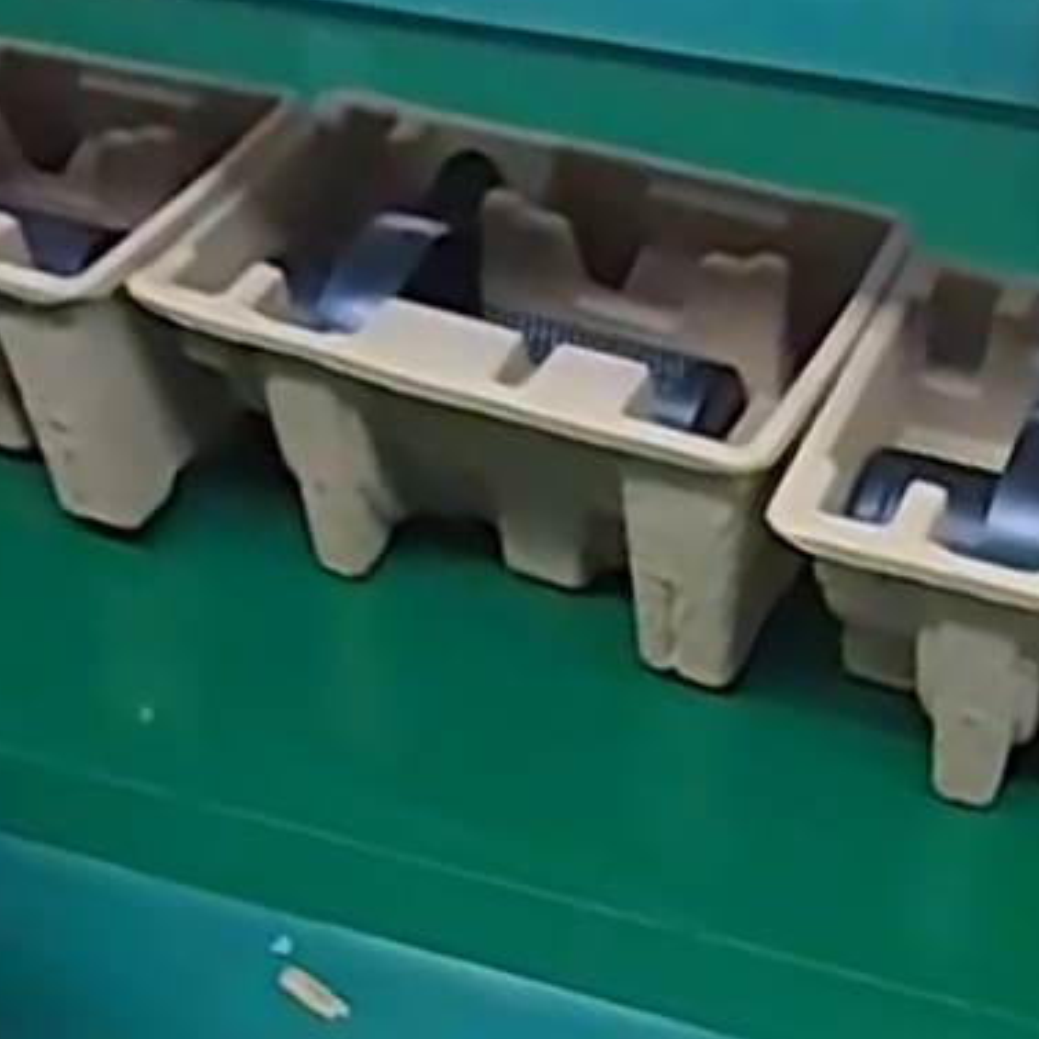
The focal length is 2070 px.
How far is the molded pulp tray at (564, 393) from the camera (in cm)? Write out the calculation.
Opposite edges: (131, 278), (779, 477)
Real size ≈ 23.0 cm
Size in the image = √((779 - 131)² + (477 - 278)²) = 678 px
Distance from the camera = focal length · real size / size in the image = 2070 · 23.0 / 678 = 70.2 cm
